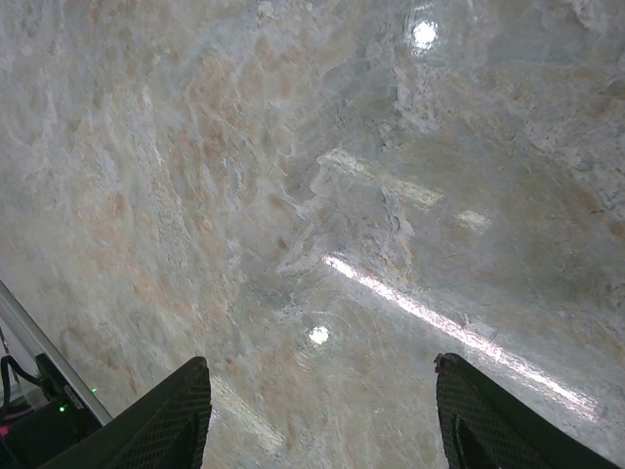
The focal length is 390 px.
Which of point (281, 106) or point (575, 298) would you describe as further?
point (281, 106)

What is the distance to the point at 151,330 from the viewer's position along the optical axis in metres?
0.266

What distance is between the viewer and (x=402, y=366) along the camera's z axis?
13.7cm

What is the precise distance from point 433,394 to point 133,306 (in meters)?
0.221

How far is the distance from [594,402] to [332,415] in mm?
104

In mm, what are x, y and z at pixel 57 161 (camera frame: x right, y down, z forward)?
(-188, -54, 275)

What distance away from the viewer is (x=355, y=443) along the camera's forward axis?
0.548 ft

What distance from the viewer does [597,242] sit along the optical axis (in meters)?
0.089

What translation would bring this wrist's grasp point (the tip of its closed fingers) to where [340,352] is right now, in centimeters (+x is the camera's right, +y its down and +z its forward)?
(0.8, 1.2, 6.0)

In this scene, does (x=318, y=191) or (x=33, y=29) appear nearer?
(x=318, y=191)

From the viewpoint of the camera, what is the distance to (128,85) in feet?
0.618

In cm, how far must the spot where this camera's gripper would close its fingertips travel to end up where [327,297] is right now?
5.5

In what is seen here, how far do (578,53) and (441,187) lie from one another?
0.042 m

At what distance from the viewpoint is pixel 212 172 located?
0.554 feet

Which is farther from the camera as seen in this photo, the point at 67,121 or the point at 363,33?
the point at 67,121

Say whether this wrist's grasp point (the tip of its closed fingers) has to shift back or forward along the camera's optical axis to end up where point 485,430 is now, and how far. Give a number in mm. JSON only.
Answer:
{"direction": "back", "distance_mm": 27}

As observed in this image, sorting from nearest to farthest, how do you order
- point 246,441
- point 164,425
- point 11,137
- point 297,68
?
1. point 164,425
2. point 297,68
3. point 246,441
4. point 11,137

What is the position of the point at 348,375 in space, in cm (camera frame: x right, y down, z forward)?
(1.3, 5.7, 15.6)

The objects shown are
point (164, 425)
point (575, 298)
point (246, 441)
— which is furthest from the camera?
point (246, 441)

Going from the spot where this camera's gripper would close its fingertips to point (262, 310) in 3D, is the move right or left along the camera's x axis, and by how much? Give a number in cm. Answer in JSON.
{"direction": "left", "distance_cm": 2.7}

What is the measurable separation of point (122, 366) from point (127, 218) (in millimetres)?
166

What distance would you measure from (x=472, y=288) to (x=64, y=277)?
0.367 m

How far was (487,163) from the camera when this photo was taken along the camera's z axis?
9.8cm

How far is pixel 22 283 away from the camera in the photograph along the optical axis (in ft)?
1.525

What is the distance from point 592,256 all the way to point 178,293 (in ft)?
0.657

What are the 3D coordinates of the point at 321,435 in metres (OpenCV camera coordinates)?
(0.002, 0.094, 0.181)

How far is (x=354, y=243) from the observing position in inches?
5.24
